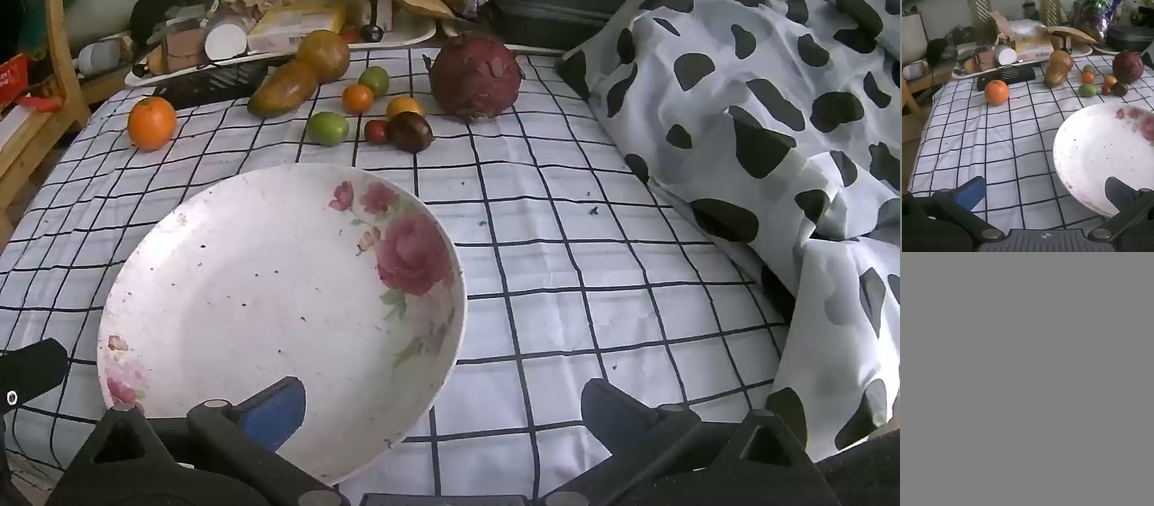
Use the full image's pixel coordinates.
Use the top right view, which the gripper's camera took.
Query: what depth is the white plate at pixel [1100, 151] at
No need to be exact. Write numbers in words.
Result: twenty-six centimetres
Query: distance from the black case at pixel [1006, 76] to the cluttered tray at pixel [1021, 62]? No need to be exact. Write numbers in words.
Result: eight centimetres
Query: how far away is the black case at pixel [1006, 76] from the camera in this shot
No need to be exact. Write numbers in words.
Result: forty-five centimetres
